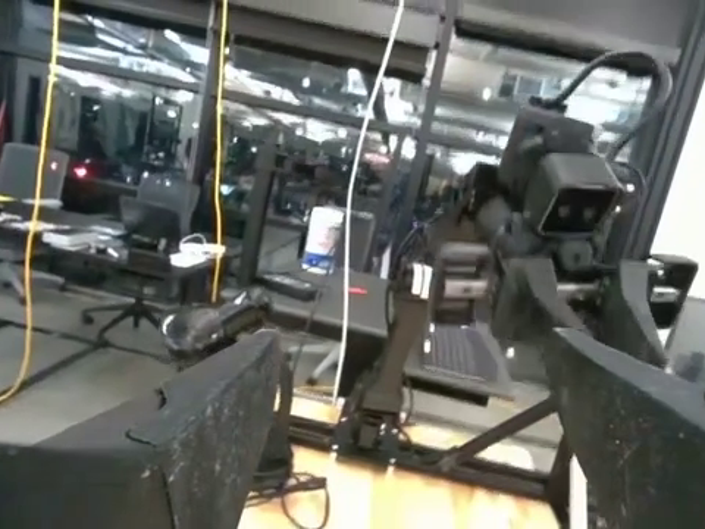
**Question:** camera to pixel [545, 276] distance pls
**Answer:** about 0.30 metres

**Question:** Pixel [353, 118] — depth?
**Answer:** about 3.49 metres

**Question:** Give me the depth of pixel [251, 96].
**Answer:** about 3.52 metres

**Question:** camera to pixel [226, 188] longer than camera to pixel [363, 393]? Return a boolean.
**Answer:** true

